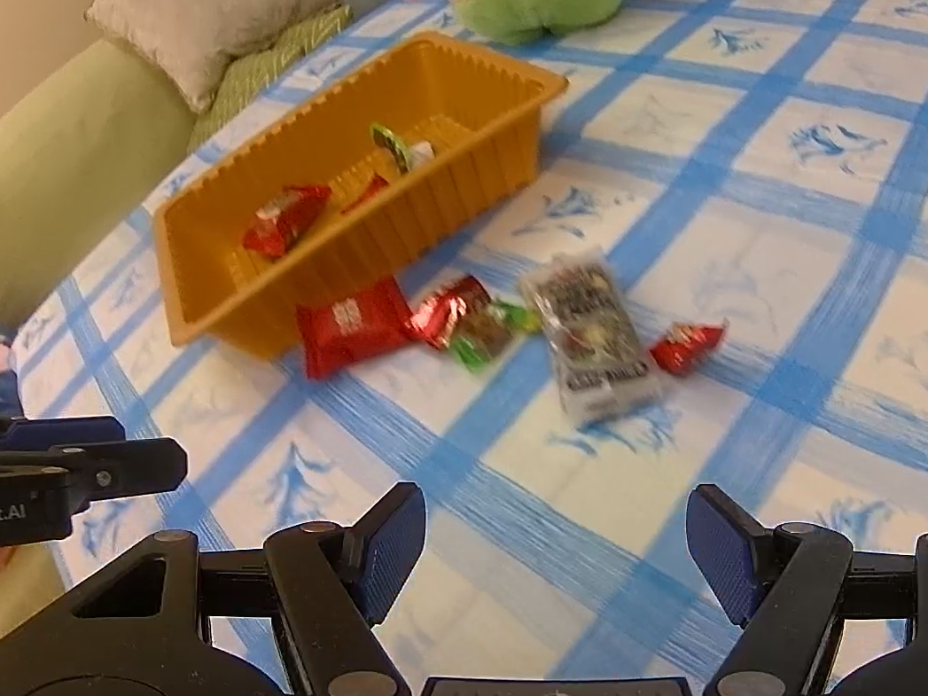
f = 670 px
(1) Could you tell me the width of the red packet at <362, 327>, in m? A rough figure will do. Reply in plain English.
Solution: Looks like 0.03 m.
(2) How long does the red packet at <362, 327> measure from end to end, in m? A rough figure will do. Reply in plain English.
Solution: 0.06 m.
(3) How much distance separates the camera from the red packet at <362, 327>, in m? A rough figure will do. Reply in plain English.
Solution: 0.35 m.
